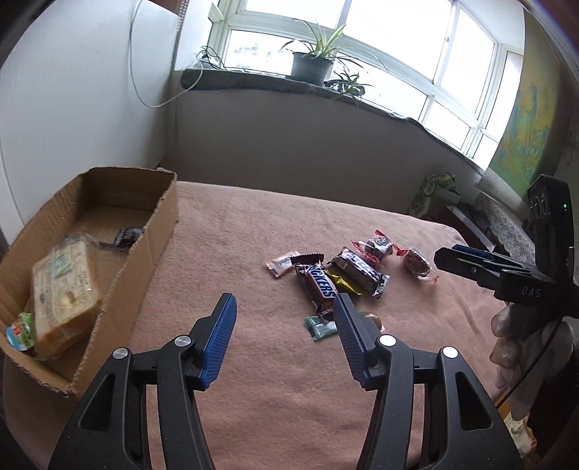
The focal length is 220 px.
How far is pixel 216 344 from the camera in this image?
0.082 metres

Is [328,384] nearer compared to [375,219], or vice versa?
[328,384]

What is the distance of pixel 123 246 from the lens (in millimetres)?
210

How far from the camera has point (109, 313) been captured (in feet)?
0.356

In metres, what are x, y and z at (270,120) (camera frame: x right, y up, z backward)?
(-0.049, 0.397, -0.659)

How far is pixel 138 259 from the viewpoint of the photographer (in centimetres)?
15.5

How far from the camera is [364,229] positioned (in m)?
0.356

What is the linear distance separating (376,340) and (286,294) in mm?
165

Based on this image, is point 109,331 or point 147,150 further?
point 147,150

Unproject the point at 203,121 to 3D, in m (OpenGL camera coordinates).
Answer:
(-0.270, 0.396, -0.631)

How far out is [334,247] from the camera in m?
0.304

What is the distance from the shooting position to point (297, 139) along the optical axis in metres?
0.715

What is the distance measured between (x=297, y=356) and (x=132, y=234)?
0.216 meters

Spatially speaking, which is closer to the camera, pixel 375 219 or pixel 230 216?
pixel 230 216

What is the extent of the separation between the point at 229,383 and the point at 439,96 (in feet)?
6.936

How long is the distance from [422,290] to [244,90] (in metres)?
0.709

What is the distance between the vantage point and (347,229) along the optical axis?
13.54 inches
